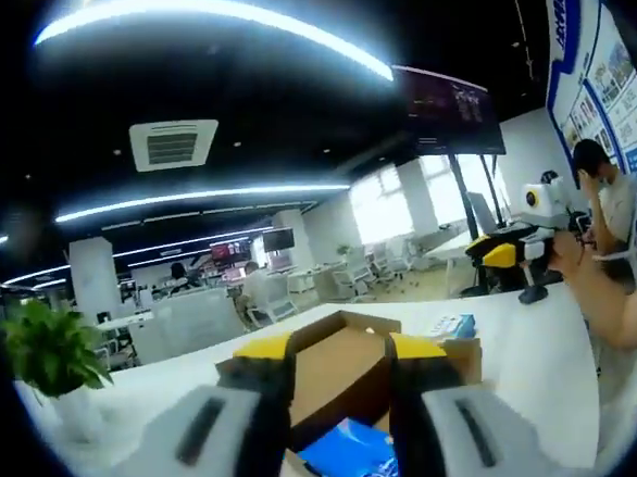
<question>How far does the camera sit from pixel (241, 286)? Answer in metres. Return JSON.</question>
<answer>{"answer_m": 3.05}</answer>
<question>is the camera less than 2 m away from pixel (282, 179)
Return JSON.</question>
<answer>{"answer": false}</answer>
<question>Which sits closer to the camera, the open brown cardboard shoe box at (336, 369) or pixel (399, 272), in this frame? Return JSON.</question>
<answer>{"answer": "open brown cardboard shoe box at (336, 369)"}</answer>
